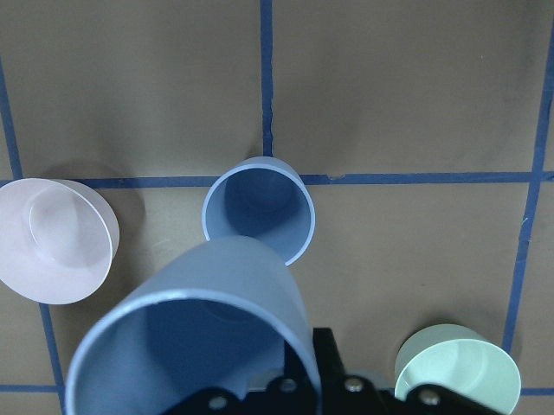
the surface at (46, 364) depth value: 43cm.
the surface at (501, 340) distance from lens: 41cm.
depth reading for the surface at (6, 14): 34cm.
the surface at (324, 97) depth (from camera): 35cm.
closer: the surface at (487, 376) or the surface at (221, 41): The surface at (221, 41).
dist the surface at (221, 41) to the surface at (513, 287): 36cm.
